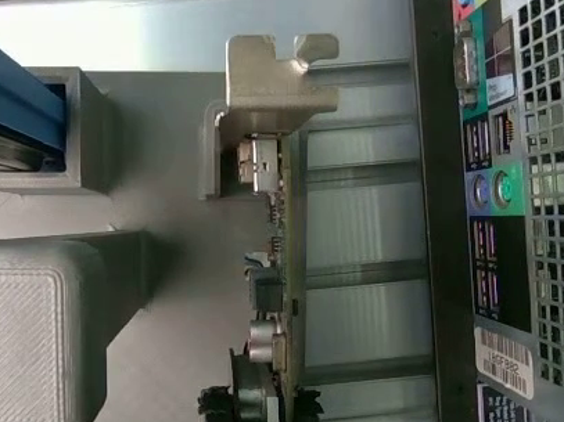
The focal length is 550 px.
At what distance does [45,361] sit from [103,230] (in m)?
0.143

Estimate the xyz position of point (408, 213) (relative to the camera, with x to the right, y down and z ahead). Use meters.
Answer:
(0.050, 0.002, 0.226)

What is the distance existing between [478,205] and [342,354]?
0.257 feet

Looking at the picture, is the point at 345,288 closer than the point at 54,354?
No

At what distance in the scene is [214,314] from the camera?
0.696 ft

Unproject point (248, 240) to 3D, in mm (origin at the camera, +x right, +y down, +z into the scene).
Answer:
(-13, 12, 214)

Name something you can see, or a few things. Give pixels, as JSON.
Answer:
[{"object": "gpu", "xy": [283, 242]}]

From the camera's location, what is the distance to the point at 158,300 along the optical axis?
209 millimetres

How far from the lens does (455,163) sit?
0.691ft

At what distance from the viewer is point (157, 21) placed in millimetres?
217

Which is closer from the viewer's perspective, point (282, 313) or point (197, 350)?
point (282, 313)

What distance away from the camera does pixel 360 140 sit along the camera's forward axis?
0.225 meters

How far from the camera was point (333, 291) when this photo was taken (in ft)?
0.732

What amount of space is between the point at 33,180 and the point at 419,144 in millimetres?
138

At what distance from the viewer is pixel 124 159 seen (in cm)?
20.9

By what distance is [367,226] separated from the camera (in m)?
0.225

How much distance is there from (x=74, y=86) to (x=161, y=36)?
0.194 feet

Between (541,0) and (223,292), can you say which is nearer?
(541,0)
